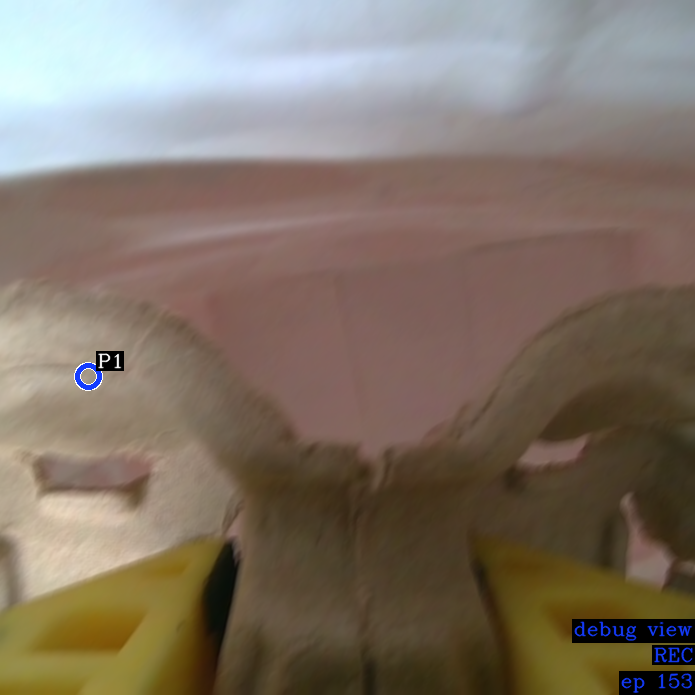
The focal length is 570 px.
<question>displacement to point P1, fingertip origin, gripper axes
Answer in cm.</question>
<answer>left by 3.8, up by 3.2, forward by 0.6</answer>
